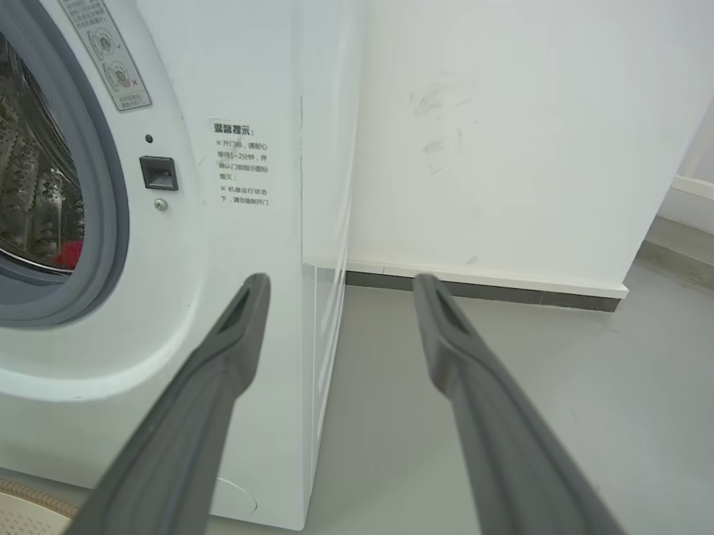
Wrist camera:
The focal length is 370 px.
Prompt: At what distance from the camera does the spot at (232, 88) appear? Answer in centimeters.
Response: 19.0 cm.

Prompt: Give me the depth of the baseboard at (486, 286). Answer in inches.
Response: 37.4 in.

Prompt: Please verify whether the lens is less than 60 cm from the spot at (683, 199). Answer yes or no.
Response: No.

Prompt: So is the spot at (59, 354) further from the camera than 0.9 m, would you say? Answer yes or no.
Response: No.

